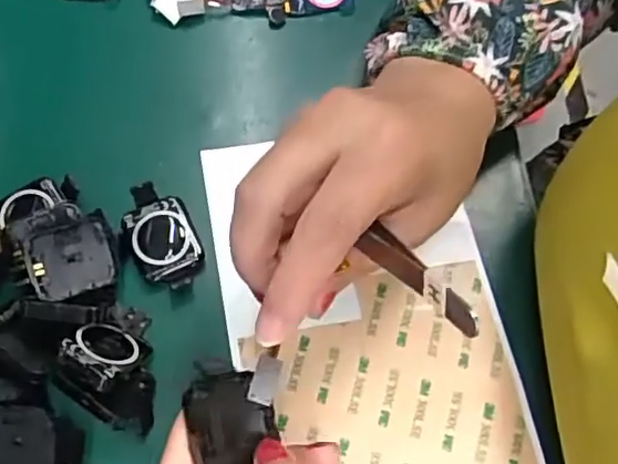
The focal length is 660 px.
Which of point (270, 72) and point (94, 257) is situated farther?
point (270, 72)

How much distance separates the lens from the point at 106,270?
303 mm

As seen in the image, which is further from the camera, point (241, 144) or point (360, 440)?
point (241, 144)

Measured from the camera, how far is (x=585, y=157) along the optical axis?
11.46 inches

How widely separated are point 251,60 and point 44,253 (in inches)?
6.12

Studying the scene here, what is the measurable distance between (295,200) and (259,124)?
13.2 centimetres

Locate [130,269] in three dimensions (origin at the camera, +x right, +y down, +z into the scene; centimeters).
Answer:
(-8.7, 1.8, 31.1)

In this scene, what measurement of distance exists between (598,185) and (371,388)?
12.6cm

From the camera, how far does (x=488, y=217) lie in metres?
0.345

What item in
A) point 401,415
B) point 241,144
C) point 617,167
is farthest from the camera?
point 241,144

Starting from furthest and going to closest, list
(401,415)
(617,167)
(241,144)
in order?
1. (241,144)
2. (401,415)
3. (617,167)

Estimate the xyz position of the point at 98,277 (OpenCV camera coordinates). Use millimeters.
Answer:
(-100, 22, 301)

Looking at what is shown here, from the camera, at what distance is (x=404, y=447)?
0.293 metres

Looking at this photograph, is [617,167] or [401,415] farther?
[401,415]

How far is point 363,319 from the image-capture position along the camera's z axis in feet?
1.027

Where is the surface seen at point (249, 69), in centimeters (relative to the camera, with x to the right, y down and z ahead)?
(-3.3, -8.9, 35.7)

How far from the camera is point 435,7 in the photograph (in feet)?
0.984

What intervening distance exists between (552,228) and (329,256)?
12.8 centimetres

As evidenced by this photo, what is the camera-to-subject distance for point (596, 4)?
0.327 m

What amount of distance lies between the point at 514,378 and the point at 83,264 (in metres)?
0.203

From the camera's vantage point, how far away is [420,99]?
261 millimetres

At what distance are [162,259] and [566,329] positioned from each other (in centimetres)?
17.5

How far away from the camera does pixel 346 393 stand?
30.0cm
